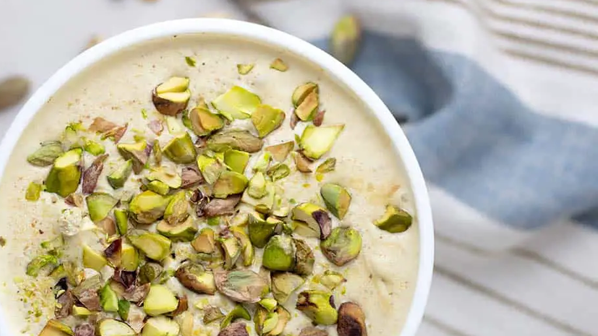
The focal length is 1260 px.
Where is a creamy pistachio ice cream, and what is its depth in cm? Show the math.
Pixel: (206, 244)
Edge pixels: (2, 182), (406, 306)
Size in the image = sqrt((406 - 2)**2 + (306 - 182)**2) = 423 px
True size ~ 10.3 cm
Distance = focal length * true size / size in the image = 1260 * 10.3 / 423 = 30.7 cm
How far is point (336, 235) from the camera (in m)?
0.30
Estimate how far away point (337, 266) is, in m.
0.30
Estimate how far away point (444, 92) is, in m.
0.37
